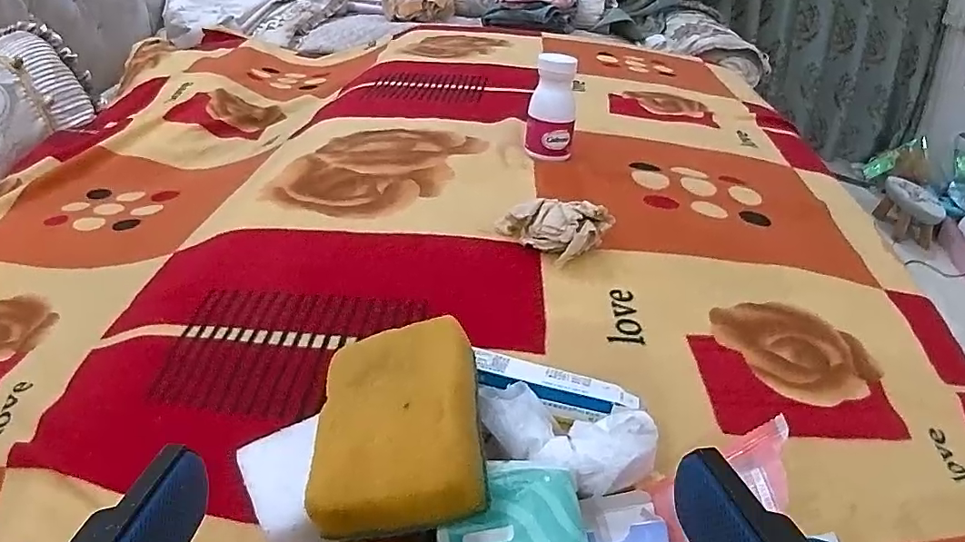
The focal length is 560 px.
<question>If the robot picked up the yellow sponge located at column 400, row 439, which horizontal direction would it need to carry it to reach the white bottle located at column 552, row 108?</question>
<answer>right</answer>
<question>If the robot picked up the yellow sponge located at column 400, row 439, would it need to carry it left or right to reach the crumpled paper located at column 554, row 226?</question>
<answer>right</answer>
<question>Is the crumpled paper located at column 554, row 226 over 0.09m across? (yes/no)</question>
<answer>no</answer>
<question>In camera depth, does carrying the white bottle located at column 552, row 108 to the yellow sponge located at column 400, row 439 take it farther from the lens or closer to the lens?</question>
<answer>closer</answer>
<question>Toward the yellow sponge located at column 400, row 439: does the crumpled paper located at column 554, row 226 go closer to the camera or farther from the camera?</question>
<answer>closer</answer>
